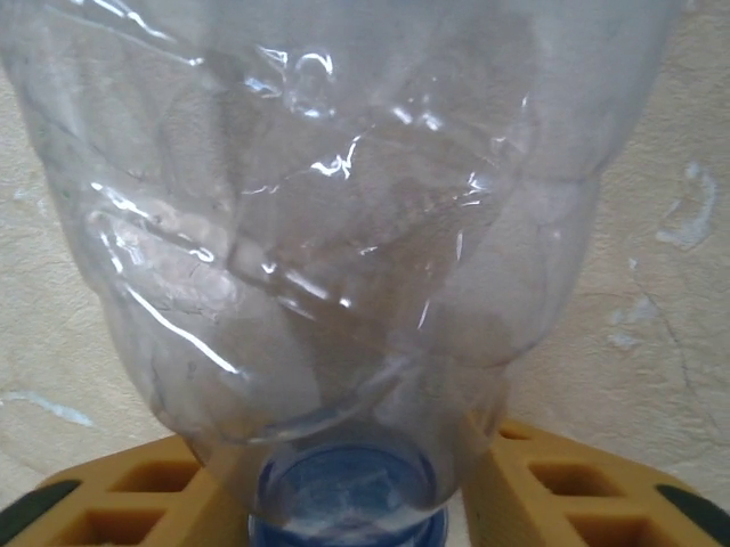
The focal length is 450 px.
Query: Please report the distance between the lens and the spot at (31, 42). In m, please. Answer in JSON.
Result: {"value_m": 0.079}
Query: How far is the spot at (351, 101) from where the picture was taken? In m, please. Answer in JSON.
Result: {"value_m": 0.079}
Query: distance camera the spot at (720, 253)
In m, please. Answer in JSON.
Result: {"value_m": 0.082}
